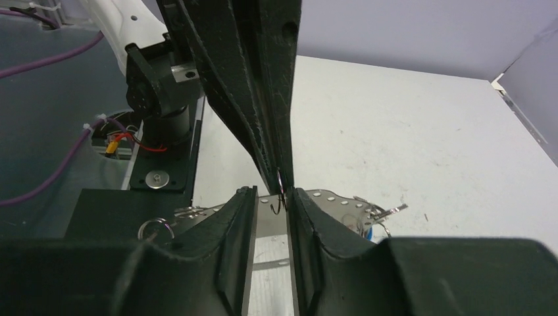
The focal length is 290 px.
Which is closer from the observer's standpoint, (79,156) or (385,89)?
(79,156)

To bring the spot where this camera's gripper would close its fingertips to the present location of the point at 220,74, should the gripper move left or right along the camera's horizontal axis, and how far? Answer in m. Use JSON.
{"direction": "left", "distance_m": 0.022}

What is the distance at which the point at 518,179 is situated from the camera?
1.739ft

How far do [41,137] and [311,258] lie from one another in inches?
18.09

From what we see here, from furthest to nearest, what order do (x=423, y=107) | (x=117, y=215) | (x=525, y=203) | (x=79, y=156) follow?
(x=423, y=107)
(x=525, y=203)
(x=79, y=156)
(x=117, y=215)

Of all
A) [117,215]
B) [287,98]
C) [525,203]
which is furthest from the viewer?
[525,203]

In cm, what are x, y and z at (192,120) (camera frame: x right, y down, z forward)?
(-13.3, -5.8, 45.0)

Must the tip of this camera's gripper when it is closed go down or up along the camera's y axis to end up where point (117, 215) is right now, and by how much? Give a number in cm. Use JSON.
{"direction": "down", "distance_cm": 5.2}

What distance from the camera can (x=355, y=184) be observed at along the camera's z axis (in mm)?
447

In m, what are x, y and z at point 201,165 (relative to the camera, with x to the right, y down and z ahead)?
(-0.110, 0.012, 0.414)

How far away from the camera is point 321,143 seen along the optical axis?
1.600 ft

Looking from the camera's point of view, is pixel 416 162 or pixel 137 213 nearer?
pixel 137 213

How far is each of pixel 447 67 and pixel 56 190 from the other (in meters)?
0.842

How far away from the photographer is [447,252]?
3.3 centimetres

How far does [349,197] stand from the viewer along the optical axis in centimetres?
43.0

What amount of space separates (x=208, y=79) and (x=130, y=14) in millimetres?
234

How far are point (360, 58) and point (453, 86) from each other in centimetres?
23.8

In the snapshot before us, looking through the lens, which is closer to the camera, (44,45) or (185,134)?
(185,134)

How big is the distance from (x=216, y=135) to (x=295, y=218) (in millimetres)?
351

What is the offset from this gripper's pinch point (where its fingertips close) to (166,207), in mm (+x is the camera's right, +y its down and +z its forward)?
(-137, 45, 212)

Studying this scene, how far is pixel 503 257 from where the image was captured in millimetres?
33

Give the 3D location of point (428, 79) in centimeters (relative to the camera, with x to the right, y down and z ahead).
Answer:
(36.8, -18.9, 68.7)

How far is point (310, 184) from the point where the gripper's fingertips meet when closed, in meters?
0.287

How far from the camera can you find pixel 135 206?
1.160ft

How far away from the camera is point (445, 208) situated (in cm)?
45.2

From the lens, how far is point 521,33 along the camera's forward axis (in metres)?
0.655

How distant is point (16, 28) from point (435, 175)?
79.3 centimetres
